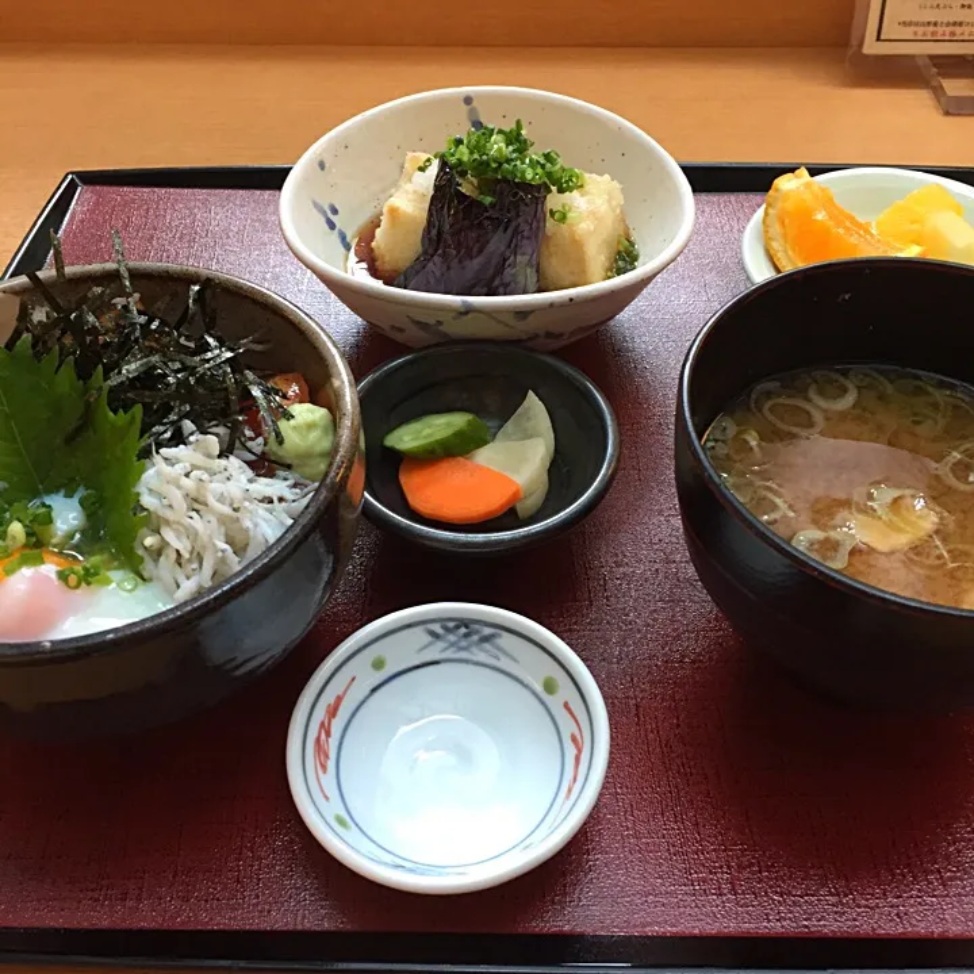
the depth at the small black pickle dish located at (494, 403)?
~53.4 cm
Looking at this photo, what's the depth of the fried tofu cube located at (403, 218)?
~55.0 cm
I'm checking: point (382, 808) further than 19 cm from the camera?
yes
Please report the distance between the lens and the white plate located at (447, 748).
~44.0 cm
I'm checking: the orange slice located at (817, 226) further than 20 cm from the camera?
yes
Has the ceramic bowl with blue pattern located at (426, 127) got more than 87 cm of space between it and the camera?
no
Let me know whether point (656, 50) is farther from the camera than 60 cm.
yes
Length of the straight line joining the white plate located at (447, 748) and the orange slice located at (817, 226)?
~24.9 cm
